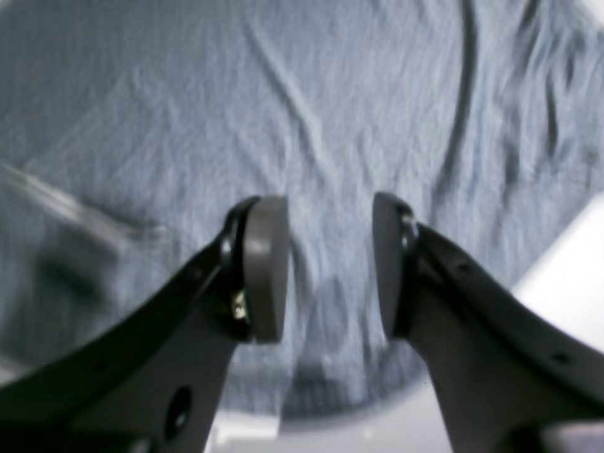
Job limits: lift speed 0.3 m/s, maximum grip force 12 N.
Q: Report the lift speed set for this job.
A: 0.3 m/s
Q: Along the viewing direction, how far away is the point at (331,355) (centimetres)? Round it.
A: Maybe 22 cm.
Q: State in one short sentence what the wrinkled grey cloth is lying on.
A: The grey cloth is lying on a white surface.
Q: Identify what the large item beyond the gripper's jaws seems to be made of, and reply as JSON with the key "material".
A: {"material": "fabric"}
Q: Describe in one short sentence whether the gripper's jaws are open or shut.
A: The gripper's jaws are open.
